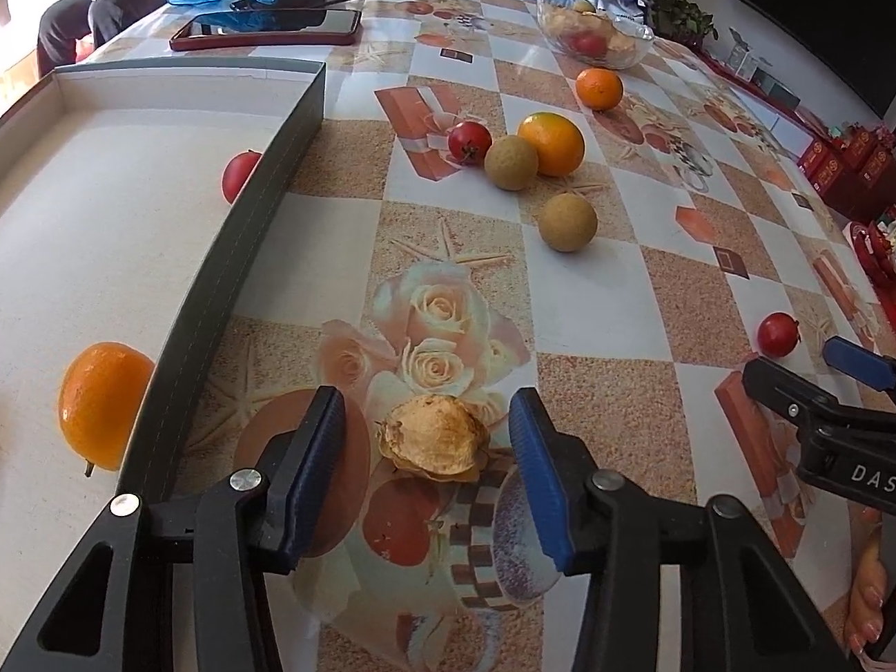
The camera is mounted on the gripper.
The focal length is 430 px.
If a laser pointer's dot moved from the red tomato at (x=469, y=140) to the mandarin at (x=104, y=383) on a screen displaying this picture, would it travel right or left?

Left.

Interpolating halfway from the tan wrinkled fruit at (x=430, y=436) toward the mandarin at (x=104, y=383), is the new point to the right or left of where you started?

Left.

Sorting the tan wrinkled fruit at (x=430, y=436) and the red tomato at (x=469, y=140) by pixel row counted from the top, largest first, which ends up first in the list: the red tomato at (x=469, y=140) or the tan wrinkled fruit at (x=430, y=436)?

The tan wrinkled fruit.

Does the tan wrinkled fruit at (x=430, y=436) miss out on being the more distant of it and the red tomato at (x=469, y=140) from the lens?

Yes.

